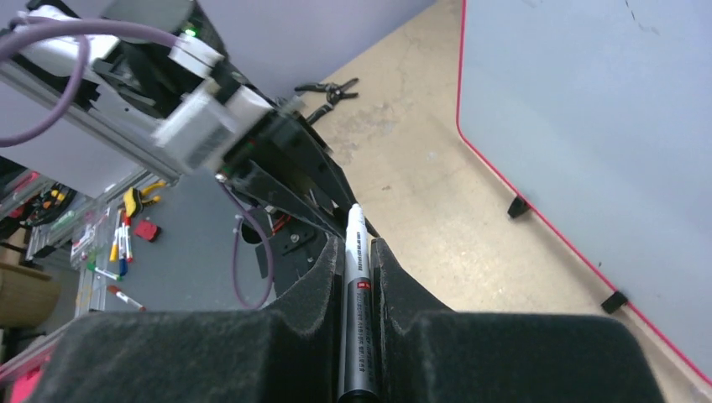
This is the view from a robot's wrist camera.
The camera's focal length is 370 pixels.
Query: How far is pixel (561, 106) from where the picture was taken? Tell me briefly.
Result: Pixel (561, 106) appears at a camera distance of 35.2cm.
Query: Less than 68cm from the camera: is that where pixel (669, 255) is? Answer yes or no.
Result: yes
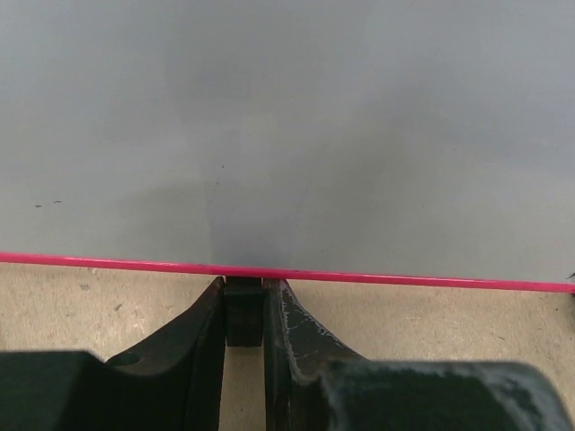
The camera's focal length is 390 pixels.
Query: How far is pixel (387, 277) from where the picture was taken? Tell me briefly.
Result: Pixel (387, 277) appears at a camera distance of 14.2cm.
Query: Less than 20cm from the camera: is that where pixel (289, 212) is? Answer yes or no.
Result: yes
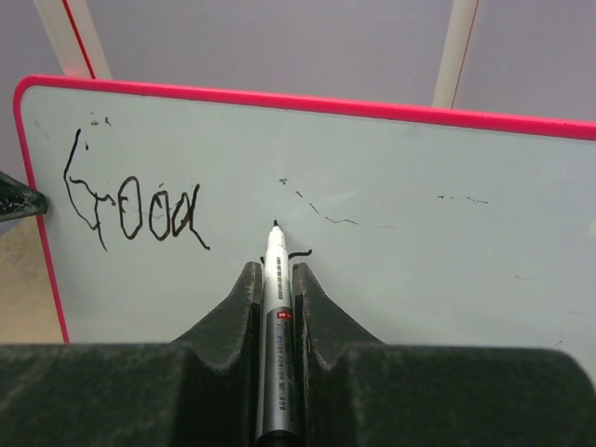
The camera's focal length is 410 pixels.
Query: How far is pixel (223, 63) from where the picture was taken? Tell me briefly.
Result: Pixel (223, 63) appears at a camera distance of 60.7cm.
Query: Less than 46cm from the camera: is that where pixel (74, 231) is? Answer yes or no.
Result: yes
